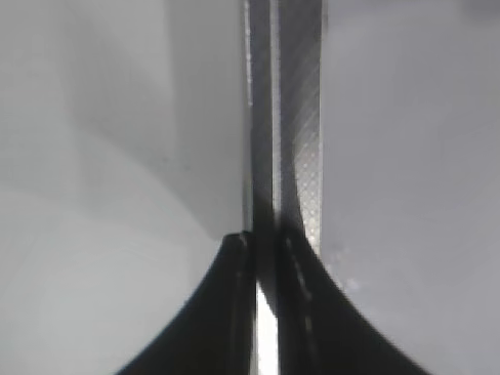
how far to the grey frame rail seen at <287, 63> from gripper tips in each direction
Roughly is fine.
0 centimetres to the right, 5 centimetres up and 0 centimetres forward, relative to the hand.
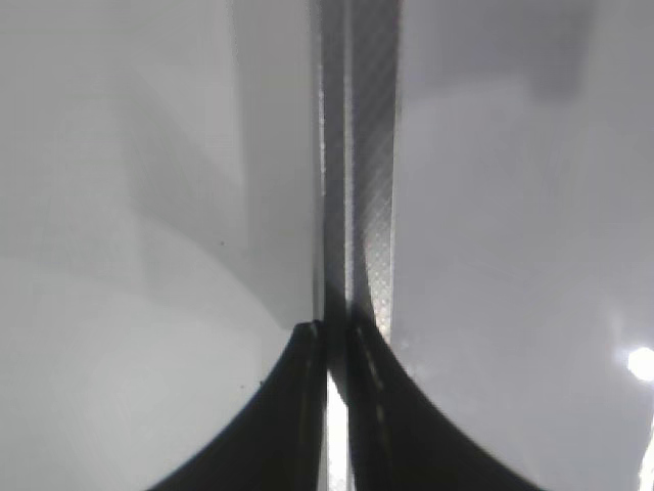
how far to the grey frame strip seen at <359, 153> from gripper tips in each direction
Roughly is fine.
0 centimetres to the right, 5 centimetres up and 0 centimetres forward, relative to the hand.
